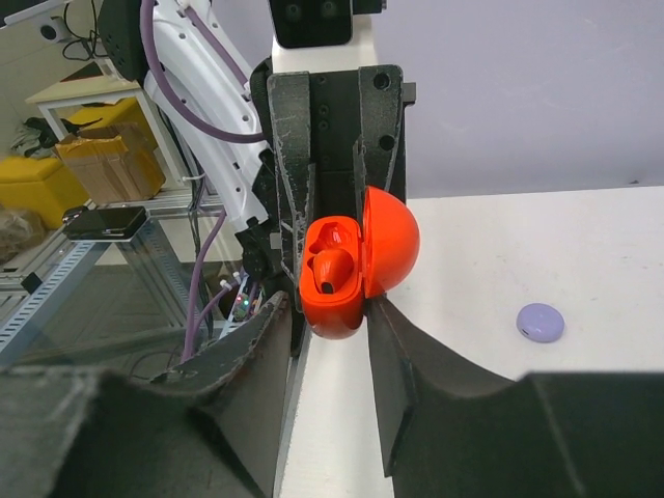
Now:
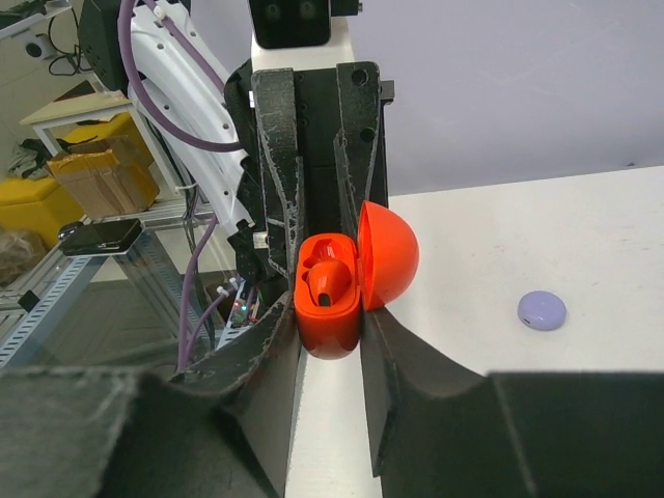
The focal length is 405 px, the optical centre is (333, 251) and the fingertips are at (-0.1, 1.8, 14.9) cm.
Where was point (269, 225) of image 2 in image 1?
[282, 228]
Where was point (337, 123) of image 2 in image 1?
[357, 129]
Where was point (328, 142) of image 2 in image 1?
[347, 148]
